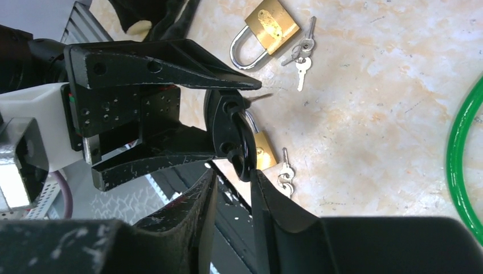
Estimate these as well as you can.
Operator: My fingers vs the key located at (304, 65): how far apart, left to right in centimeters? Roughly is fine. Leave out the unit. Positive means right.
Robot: +9
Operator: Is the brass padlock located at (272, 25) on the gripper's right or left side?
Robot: right
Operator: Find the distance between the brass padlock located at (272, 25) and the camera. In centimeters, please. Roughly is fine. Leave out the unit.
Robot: 32
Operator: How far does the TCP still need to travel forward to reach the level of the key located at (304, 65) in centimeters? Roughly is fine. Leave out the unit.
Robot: 19
